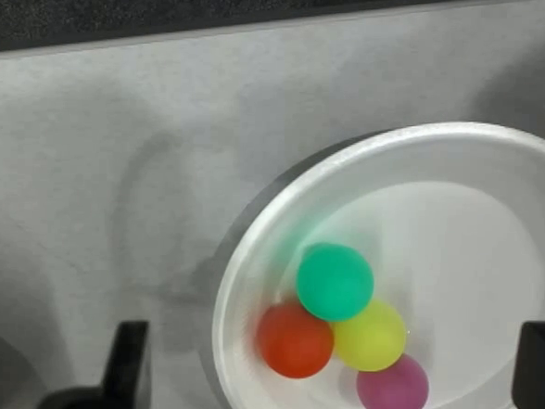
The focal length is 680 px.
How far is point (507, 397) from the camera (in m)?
0.411
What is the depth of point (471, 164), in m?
0.344
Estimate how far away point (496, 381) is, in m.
0.413
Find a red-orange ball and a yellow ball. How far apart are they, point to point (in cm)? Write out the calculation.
Red-orange ball: at (296, 341), depth ~ 34.9 cm
Yellow ball: at (370, 335), depth ~ 35.6 cm
Gap across the image ~ 4.0 cm
Depth gap = 35.6 - 34.9 = 0.7 cm
Distance = sqrt(gap across the image**2 + depth gap**2) = sqrt(4.0**2 + 0.7**2) = 4.1 cm
